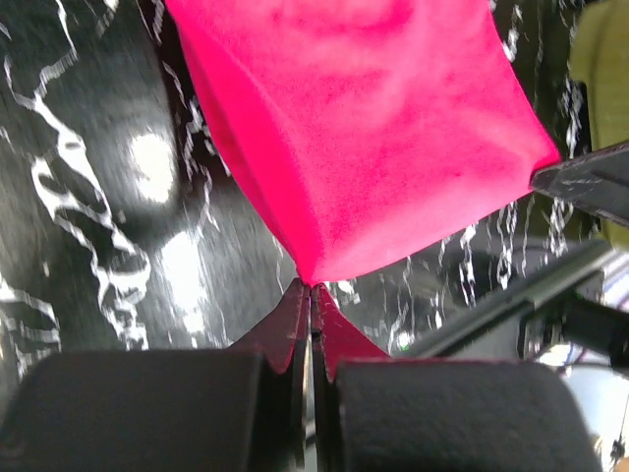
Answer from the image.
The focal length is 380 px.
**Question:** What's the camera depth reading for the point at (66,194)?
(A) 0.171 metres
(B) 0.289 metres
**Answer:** (A) 0.171 metres

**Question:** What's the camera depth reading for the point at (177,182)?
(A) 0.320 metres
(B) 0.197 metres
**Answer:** (B) 0.197 metres

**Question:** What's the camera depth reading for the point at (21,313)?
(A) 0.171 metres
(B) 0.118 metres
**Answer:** (A) 0.171 metres

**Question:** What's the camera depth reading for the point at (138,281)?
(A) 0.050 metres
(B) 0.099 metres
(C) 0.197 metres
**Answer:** (C) 0.197 metres

